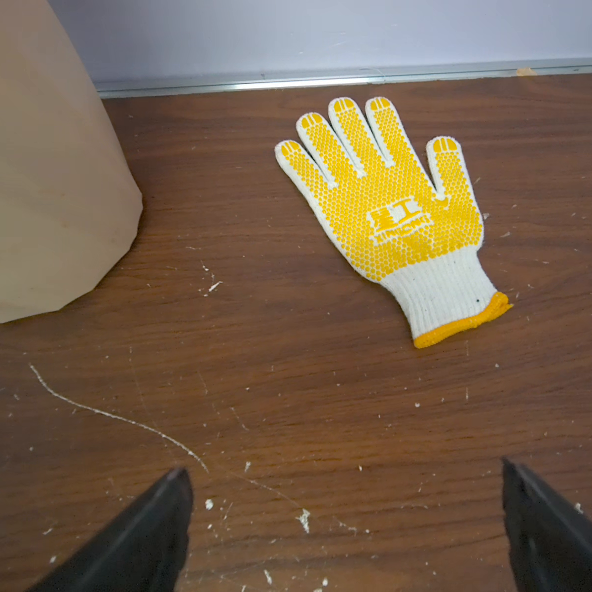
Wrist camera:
### Forward distance along the tool axis, fingertips to the yellow-dotted glove at 402,225? Tell me briefly.
196 millimetres forward.

### Where's the yellow-dotted glove at 402,225 relative to the claw, left or right? Answer in a sentence.
Pretty sure it's right.

### What vertical correction in the tool frame aligns the tool tip with the yellow-dotted glove at 402,225? Answer in a sentence.
Nudge it 19 millimetres up.

